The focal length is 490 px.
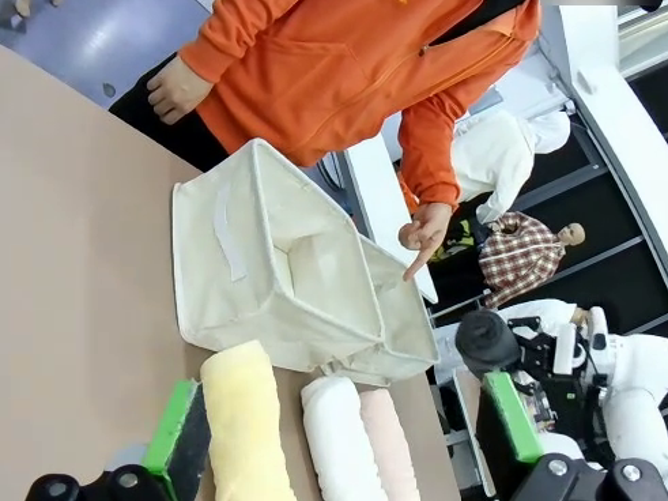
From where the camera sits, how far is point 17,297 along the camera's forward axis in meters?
0.350

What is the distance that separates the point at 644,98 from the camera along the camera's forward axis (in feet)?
12.244

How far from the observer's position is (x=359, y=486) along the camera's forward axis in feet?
1.939

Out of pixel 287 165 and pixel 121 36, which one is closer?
pixel 287 165

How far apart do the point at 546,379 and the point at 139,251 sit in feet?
1.944

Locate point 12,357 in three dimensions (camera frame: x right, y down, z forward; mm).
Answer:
(-253, 84, 325)

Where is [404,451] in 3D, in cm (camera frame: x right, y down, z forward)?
(11.5, 32.5, 75.0)

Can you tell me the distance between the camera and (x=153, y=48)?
226.0 cm

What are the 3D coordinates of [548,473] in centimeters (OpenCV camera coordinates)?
(4.7, 4.9, 9.4)

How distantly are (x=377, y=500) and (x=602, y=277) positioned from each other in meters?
4.104

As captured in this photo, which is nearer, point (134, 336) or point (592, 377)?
point (134, 336)

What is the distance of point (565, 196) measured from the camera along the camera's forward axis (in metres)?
4.239

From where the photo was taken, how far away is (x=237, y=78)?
78.0 centimetres

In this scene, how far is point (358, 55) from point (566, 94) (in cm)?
368.3

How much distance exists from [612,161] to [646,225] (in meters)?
0.648

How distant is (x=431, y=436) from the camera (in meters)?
1.104

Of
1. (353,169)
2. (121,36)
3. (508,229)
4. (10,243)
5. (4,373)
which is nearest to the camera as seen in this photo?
(4,373)

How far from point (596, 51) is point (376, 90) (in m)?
3.749

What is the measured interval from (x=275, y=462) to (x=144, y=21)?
2.466 m

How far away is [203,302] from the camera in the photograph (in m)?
0.529

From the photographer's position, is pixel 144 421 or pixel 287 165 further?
pixel 287 165

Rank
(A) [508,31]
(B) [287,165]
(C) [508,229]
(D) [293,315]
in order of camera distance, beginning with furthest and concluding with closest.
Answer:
1. (C) [508,229]
2. (A) [508,31]
3. (B) [287,165]
4. (D) [293,315]

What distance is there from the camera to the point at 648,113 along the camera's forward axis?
3.702 meters
